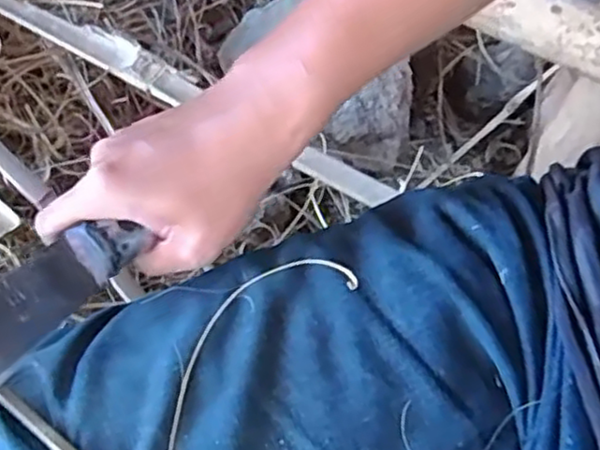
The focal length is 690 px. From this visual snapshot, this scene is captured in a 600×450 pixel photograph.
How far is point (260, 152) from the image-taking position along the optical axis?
321 millimetres

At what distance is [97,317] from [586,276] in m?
0.23

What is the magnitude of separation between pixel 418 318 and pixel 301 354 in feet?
0.18

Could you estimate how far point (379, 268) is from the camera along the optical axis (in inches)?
13.06

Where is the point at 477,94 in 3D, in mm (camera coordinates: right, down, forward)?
(171, -127, 708)

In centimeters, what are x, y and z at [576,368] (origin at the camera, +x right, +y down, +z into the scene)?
(11.4, 6.0, 30.4)

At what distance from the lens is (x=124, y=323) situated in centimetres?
33.2

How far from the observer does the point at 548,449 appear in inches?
11.53

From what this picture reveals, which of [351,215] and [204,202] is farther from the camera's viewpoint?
[351,215]

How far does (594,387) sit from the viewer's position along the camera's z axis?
0.30 metres

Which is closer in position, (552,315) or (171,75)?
(552,315)

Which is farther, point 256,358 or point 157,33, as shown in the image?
point 157,33

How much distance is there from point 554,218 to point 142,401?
216 millimetres

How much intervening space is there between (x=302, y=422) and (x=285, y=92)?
148mm

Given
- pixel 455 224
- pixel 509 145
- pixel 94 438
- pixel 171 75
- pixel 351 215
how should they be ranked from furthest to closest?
pixel 509 145
pixel 351 215
pixel 171 75
pixel 455 224
pixel 94 438

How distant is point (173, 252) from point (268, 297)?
52 millimetres

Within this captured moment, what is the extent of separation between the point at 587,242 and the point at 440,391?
101 millimetres

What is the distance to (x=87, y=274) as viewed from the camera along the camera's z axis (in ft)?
1.04

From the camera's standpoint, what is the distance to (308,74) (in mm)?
317

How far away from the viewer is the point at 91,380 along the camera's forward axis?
0.977 ft

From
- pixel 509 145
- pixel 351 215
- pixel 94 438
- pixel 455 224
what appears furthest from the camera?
pixel 509 145

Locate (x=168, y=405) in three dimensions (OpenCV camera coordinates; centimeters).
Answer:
(-5.7, 7.8, 28.8)

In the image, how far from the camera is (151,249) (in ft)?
1.10
